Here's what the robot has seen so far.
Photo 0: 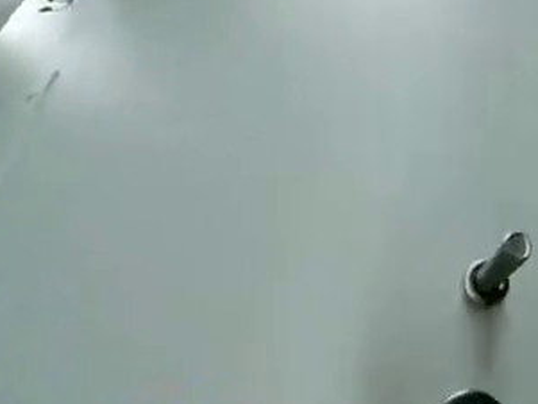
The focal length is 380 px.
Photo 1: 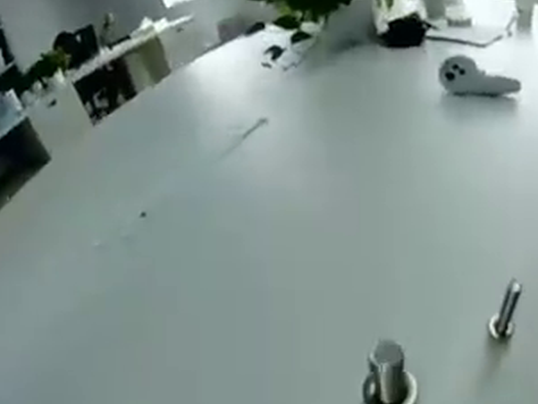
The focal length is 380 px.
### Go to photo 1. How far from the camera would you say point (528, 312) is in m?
It's about 0.234 m away.

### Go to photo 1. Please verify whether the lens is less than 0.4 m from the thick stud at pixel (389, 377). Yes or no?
yes

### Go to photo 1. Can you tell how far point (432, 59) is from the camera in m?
It's about 0.709 m away.

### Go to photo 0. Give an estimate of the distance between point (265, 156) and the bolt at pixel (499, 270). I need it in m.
Looks like 0.142 m.

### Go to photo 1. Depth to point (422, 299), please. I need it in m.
Estimated at 0.274 m.

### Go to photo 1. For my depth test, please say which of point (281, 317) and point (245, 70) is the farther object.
The more distant is point (245, 70).

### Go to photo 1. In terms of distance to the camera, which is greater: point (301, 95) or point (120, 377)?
Point (301, 95) is further.

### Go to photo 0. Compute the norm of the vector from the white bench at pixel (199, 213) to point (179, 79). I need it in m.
approx 0.125 m

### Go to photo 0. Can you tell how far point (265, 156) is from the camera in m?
The camera is 0.216 m from point (265, 156).

